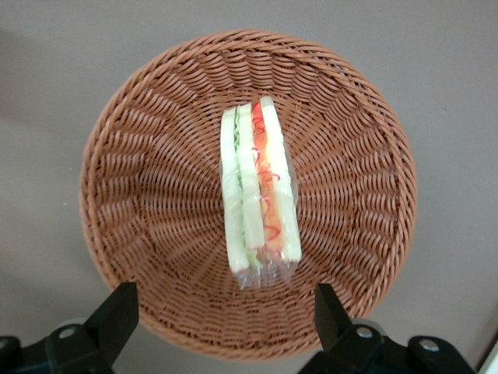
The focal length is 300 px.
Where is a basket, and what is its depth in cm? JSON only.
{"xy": [148, 195], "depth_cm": 30.5}
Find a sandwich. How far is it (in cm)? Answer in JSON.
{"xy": [259, 187], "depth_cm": 21.0}
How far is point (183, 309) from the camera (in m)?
0.30
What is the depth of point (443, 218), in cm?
31.5
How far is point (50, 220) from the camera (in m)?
0.33
